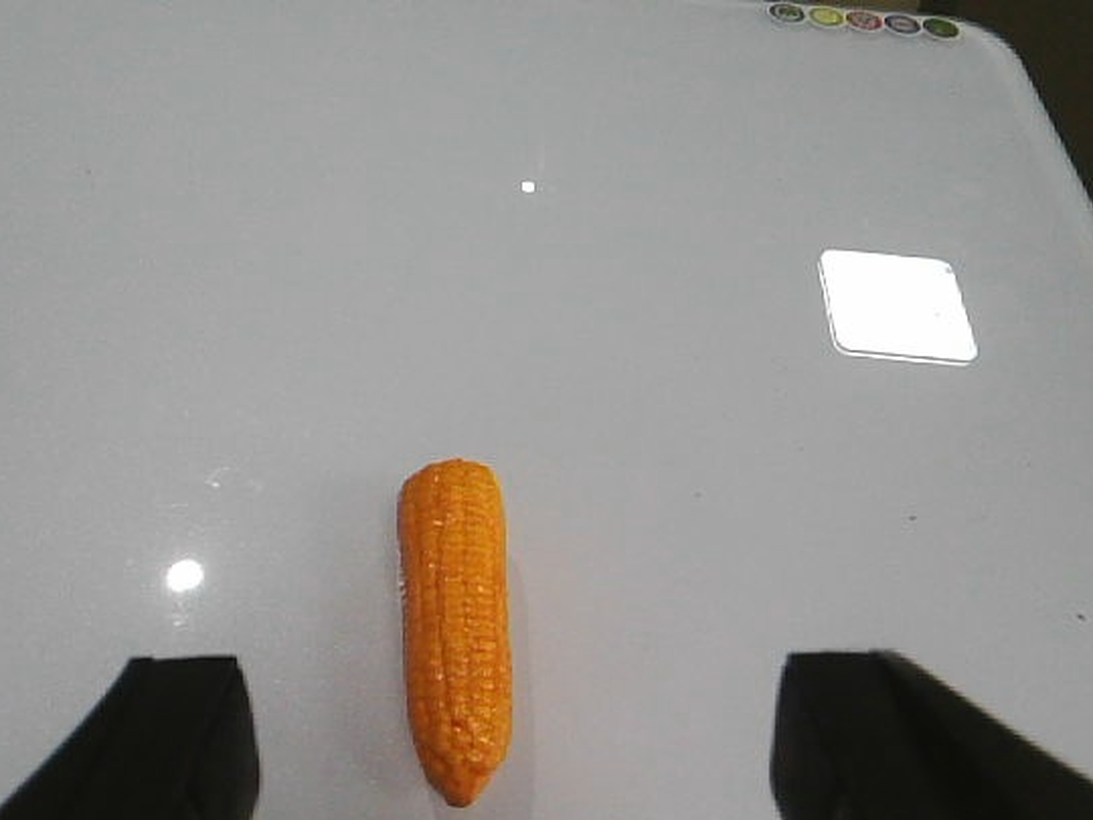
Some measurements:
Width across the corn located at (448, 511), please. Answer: 3.7 centimetres
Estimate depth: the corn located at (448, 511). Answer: 38.7 centimetres
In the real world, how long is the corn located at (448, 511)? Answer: 13.2 centimetres
